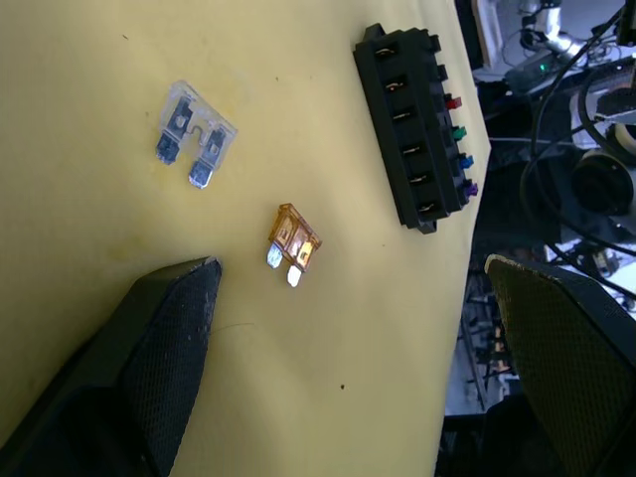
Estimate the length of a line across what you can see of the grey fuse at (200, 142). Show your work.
True span ≈ 1.8 cm
Edge pixels: (162, 112), (223, 159)
Apparent span = sqrt((223 - 162)^2 + (159 - 112)^2) = 77 px
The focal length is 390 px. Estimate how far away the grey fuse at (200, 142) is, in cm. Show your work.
Depth = focal length * true span / apparent span = 390 * 1.8 / 77 = 9.1 cm
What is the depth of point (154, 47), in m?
0.090
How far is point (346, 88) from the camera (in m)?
0.183
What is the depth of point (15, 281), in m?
0.064
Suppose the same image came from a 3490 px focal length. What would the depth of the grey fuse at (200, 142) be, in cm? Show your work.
Depth = focal length * true span / apparent span = 3490 * 1.8 / 77 = 81.6 cm
